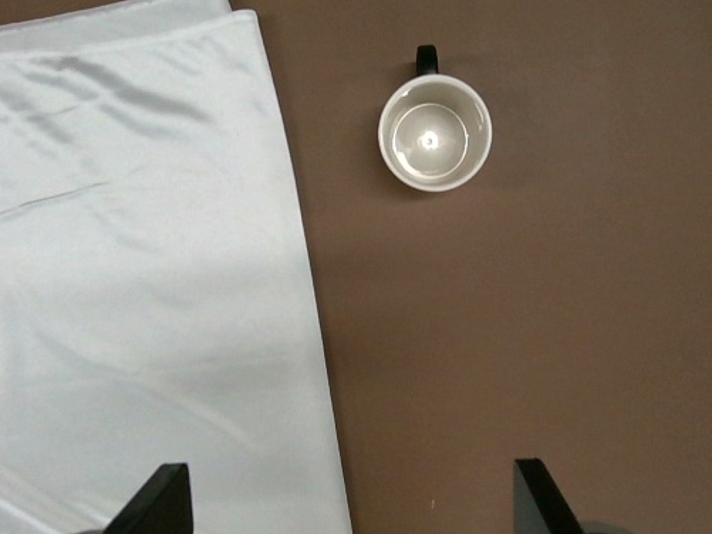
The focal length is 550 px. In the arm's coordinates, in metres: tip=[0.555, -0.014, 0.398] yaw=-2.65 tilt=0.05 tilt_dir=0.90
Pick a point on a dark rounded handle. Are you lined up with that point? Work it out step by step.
Dark rounded handle: pixel (425, 61)
Where the gripper would land: (394, 274)
Gap right in the image ≈ 0.032 m
Gap up in the image ≈ 0.197 m
Image right, in the arm's axes = (cos(yaw), sin(yaw)) = (cos(-2.65), sin(-2.65)) = (-0.882, -0.472)
Image up, in the arm's axes = (-sin(yaw), cos(yaw)) = (0.472, -0.882)
Move = gap right × image right + gap up × image up = 0.032 × (-0.882, -0.472) + 0.197 × (0.472, -0.882) = (0.065, -0.189) m
Target = tip + move = (0.555, -0.014) + (0.065, -0.189) = (0.620, -0.203) m
Distance to move = √(0.065² + (-0.189)²) = 0.200 m
Lined up (within 0.02 m)? 0.200 ≥ 0.02, so no
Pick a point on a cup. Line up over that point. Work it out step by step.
Cup: pixel (435, 118)
Where the gripper would land: (394, 274)
Gap right in the image ≈ 0.041 m
Gap up in the image ≈ 0.151 m
Image right, in the arm's axes = (cos(yaw), sin(yaw)) = (cos(-2.65), sin(-2.65)) = (-0.882, -0.472)
Image up, in the arm's axes = (-sin(yaw), cos(yaw)) = (0.472, -0.882)
Move = gap right × image right + gap up × image up = 0.041 × (-0.882, -0.472) + 0.151 × (0.472, -0.882) = (0.035, -0.153) m
Target = tip + move = (0.555, -0.014) + (0.035, -0.153) = (0.590, -0.167) m
Distance to move = √(0.035² + (-0.153)²) = 0.157 m
Lined up before the move (within 0.02 m)? 0.157 ≥ 0.02, so no
